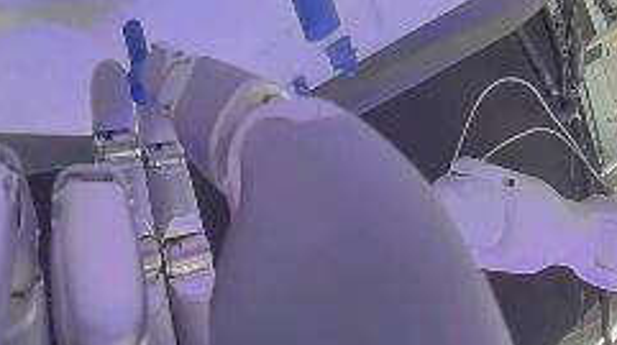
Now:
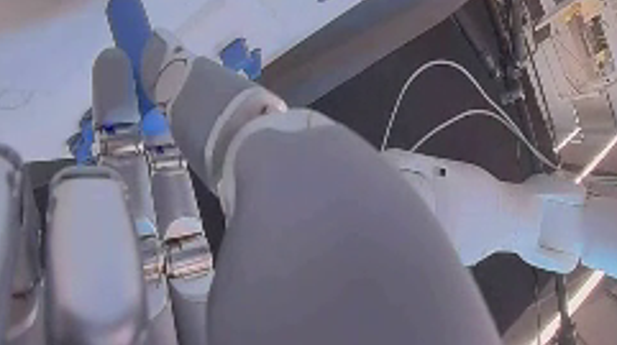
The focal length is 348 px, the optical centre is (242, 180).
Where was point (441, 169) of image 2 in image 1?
[510, 180]
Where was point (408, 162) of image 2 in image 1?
[479, 170]
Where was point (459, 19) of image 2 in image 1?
[519, 35]
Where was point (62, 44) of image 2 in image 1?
[207, 17]
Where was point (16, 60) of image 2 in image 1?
[162, 25]
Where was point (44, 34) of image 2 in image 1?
[197, 4]
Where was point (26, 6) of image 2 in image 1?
out of view
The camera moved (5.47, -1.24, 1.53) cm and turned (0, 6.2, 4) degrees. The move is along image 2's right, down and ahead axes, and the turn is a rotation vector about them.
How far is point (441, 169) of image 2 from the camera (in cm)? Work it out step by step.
Match in image 1: (510, 180)
Lens distortion: too large to triangulate
Depth ≈ 38.1 cm
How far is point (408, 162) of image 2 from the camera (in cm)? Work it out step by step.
Match in image 1: (479, 170)
Lens distortion: too large to triangulate
Depth ≈ 38.0 cm
